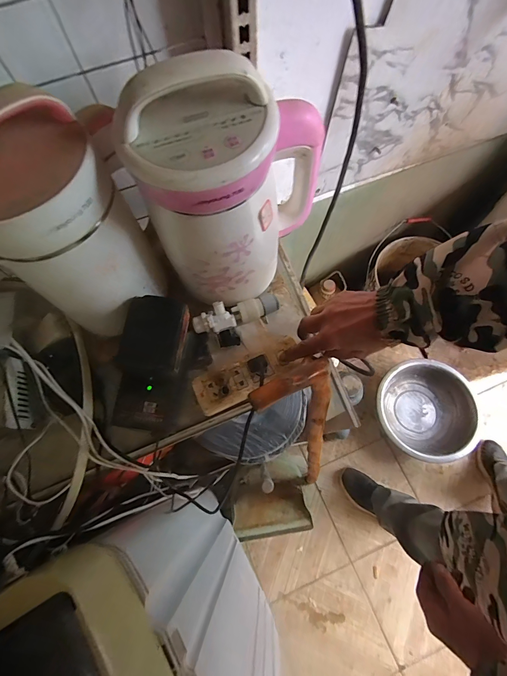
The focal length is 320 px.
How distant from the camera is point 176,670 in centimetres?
38.9

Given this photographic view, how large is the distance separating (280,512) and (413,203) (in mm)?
1142

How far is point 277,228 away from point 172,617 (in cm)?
56.1

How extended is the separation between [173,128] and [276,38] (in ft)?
0.90

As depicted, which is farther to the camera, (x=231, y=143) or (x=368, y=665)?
(x=368, y=665)

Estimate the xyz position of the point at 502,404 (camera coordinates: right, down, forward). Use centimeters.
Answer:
(96.4, 25.7, 123.5)

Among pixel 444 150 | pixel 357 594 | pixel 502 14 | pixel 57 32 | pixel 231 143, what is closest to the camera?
pixel 231 143

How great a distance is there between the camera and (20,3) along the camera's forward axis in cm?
28.9

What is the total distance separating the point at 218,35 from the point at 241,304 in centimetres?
32.7

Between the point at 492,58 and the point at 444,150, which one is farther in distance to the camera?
the point at 444,150

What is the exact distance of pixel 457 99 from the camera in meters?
0.69

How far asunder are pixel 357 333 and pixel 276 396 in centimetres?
12.6

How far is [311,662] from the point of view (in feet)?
3.25

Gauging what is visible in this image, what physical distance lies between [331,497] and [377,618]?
374mm

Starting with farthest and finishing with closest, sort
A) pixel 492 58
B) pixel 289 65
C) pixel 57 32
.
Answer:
pixel 492 58, pixel 289 65, pixel 57 32

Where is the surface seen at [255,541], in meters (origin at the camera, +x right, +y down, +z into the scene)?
(0.005, 0.720, 1.128)

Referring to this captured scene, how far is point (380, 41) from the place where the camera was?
49.6 centimetres

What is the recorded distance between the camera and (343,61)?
0.50m

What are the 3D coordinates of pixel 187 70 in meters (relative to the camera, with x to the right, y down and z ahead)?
(-0.053, -0.213, 0.254)

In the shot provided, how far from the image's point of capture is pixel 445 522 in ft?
2.19

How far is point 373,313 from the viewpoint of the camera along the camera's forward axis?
1.260 ft

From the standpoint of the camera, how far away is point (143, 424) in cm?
43.2

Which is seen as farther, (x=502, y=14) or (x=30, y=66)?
(x=502, y=14)
